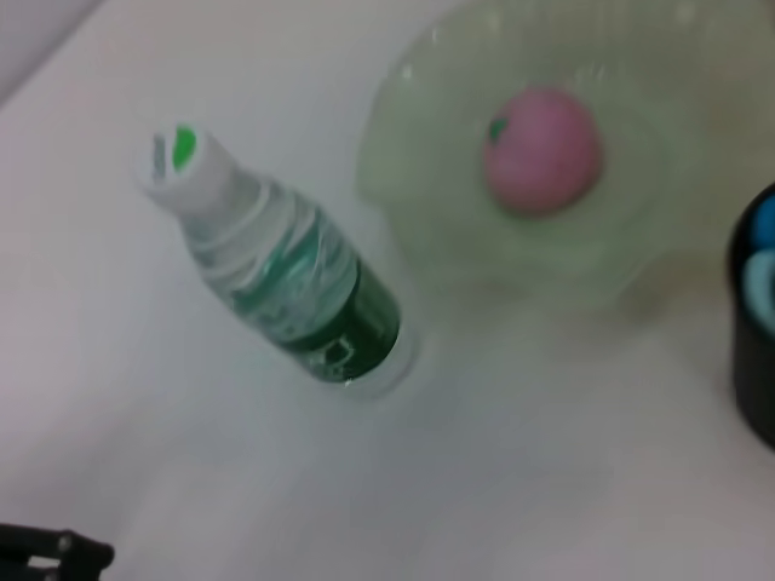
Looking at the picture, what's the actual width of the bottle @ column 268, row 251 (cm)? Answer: About 5.6 cm, judging by the image.
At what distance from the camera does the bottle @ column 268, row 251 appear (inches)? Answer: I'd say 11.3 in.
